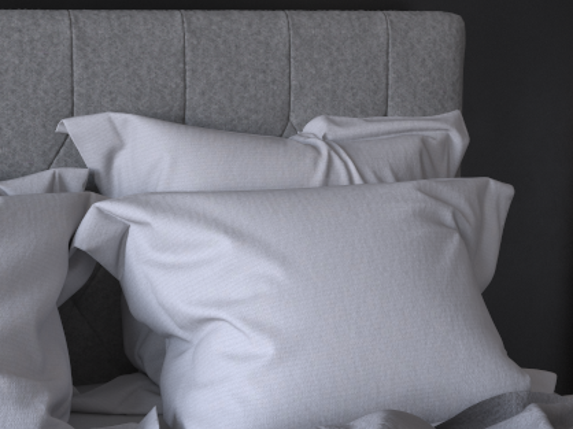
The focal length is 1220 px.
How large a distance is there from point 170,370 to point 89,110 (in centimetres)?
59

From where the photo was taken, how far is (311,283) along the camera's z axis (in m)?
1.99

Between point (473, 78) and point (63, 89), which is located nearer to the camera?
point (63, 89)

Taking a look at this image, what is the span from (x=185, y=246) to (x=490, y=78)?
1.15 m

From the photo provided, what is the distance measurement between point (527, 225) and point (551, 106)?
11.8 inches

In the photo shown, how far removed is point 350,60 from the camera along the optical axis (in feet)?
8.44

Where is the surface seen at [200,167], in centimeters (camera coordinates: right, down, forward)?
(-16, -9, 229)

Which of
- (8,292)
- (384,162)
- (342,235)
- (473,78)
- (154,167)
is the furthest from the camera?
(473,78)

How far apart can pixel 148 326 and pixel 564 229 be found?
1.33 metres

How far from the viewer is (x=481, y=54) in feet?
9.46

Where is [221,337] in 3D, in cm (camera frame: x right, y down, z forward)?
(-11, 20, 198)

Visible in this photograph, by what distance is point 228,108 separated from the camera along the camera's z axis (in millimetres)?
2478

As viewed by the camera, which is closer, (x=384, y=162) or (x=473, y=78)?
(x=384, y=162)

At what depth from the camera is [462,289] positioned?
2.12m

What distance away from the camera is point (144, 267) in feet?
6.82

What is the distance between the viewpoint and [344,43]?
8.43 feet

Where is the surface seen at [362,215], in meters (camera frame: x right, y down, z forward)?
(0.13, 0.00, 2.11)

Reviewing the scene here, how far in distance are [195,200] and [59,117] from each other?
1.37ft

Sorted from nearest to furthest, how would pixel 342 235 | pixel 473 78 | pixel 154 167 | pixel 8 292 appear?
pixel 8 292 → pixel 342 235 → pixel 154 167 → pixel 473 78

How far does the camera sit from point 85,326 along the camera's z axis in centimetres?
244

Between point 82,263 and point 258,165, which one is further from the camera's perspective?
point 258,165

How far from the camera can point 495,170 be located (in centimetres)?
295

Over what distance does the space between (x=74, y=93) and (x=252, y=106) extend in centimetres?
37
